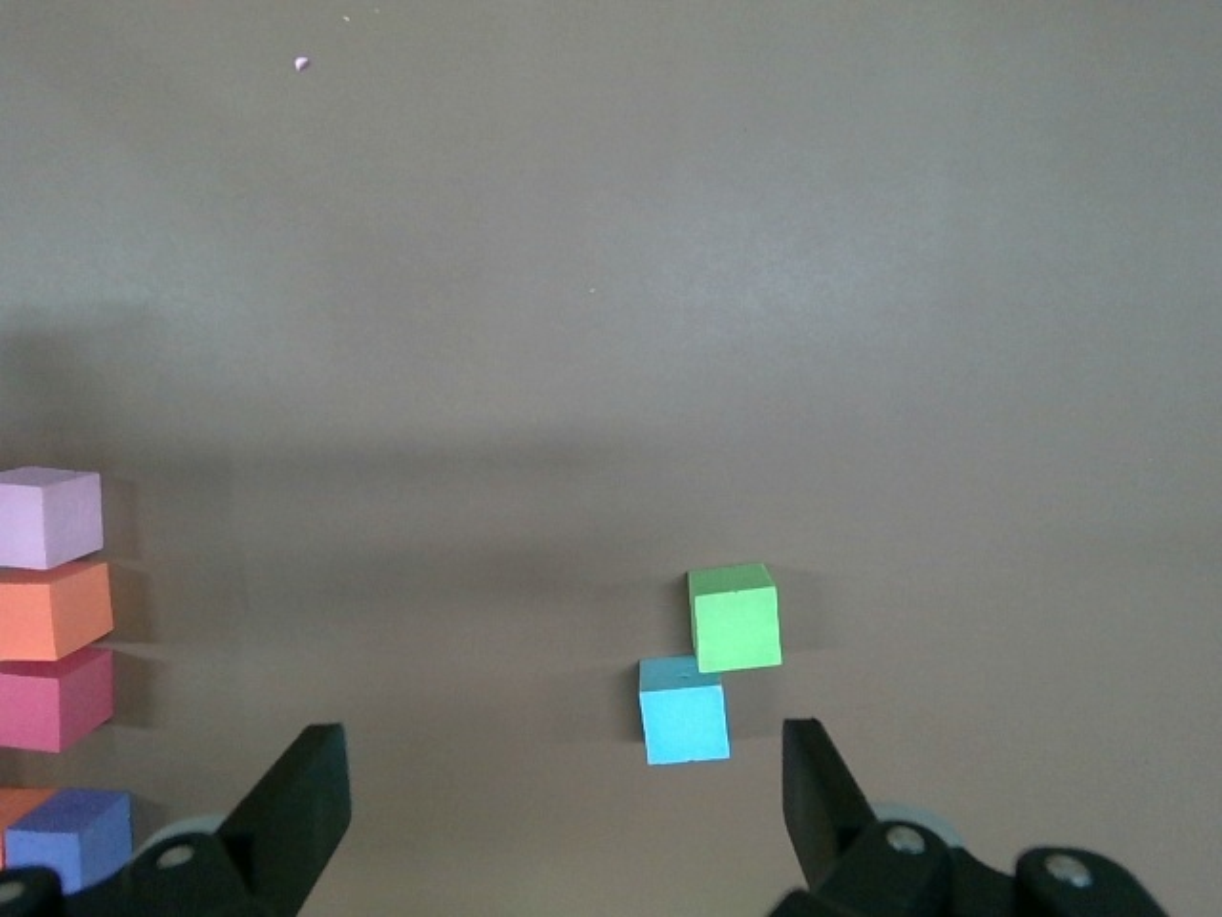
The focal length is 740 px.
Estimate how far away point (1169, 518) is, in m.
0.562
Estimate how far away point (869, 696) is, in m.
0.593
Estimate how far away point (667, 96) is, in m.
0.529
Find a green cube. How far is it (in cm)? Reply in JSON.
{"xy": [736, 616], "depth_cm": 52.8}
